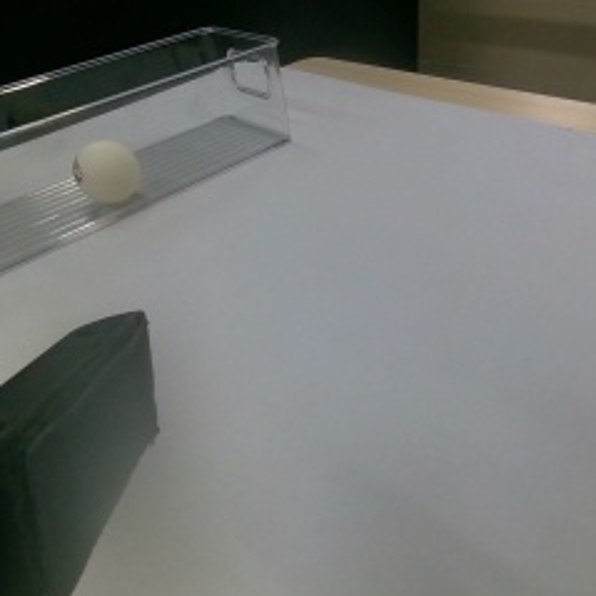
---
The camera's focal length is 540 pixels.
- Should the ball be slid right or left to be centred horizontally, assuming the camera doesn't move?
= right
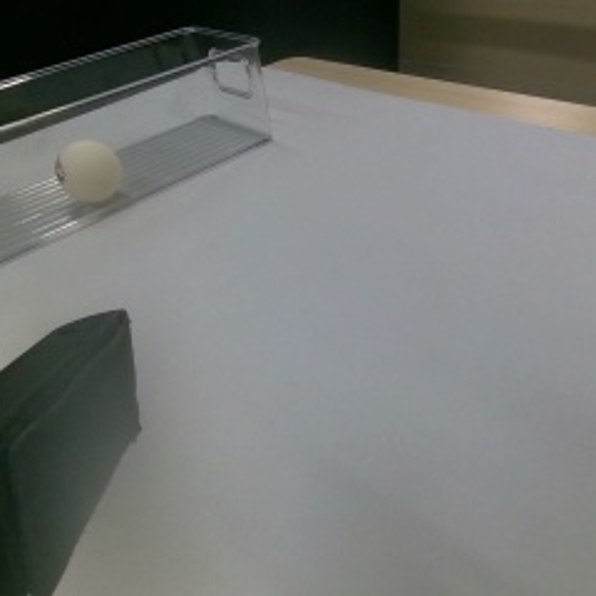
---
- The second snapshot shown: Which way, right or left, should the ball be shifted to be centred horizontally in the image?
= right
